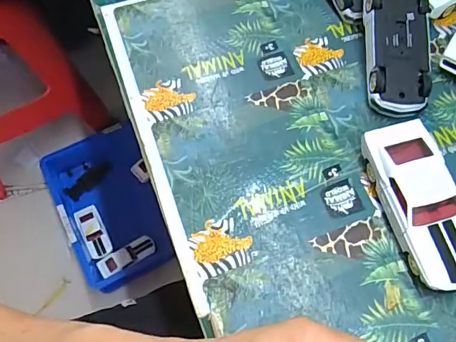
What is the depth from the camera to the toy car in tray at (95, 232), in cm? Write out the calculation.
Opposite edges: (83, 208), (104, 257)
Physical size across the view ≈ 12.7 cm
Size in pixels = sqrt((104 - 83)^2 + (257 - 208)^2) = 53 px
Focal length ≈ 440 px
Distance from the camera = focal length * physical size / size in pixels = 440 * 12.7 / 53 = 105.4 cm
